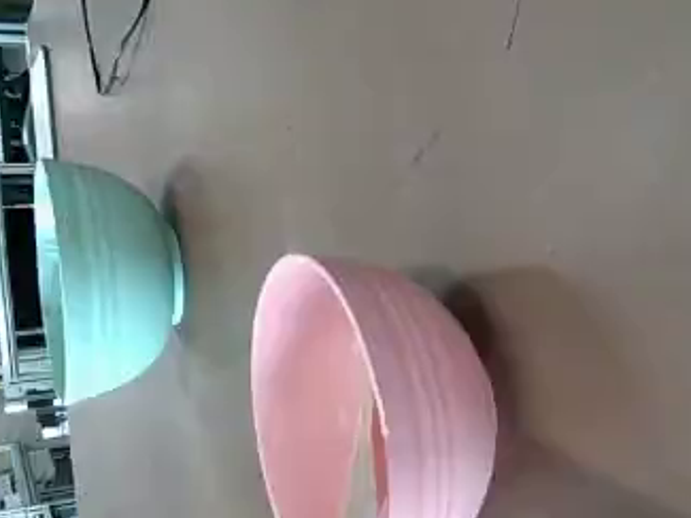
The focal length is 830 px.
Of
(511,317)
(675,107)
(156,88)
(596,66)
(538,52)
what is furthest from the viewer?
(156,88)

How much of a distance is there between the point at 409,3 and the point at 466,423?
15.9cm

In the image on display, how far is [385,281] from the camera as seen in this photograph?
25.7 centimetres

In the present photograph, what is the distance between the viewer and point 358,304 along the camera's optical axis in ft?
0.780

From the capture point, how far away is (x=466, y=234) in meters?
0.282

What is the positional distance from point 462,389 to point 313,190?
186 mm

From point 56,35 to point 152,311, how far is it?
862 millimetres

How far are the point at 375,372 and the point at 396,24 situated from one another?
153 millimetres

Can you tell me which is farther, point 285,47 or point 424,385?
point 285,47

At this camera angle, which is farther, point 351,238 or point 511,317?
point 351,238

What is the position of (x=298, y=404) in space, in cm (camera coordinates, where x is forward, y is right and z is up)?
(32.6, -1.8, -5.8)

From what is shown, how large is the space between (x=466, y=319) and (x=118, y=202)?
1.354 ft

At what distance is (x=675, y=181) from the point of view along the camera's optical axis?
0.195 metres

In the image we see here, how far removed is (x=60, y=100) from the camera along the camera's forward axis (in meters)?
1.378

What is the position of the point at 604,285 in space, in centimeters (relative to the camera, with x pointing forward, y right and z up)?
(22.0, 7.1, -0.7)

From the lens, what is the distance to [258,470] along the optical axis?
0.537 meters

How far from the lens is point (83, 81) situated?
3.639 feet

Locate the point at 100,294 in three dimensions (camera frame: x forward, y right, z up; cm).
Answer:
(59.8, -17.3, -2.6)

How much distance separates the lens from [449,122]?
0.288 meters

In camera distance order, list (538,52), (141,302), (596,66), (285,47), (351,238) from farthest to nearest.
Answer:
1. (141,302)
2. (285,47)
3. (351,238)
4. (538,52)
5. (596,66)

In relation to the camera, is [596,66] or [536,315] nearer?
[596,66]

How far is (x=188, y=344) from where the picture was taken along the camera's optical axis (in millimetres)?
693

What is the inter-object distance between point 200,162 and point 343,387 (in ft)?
1.049
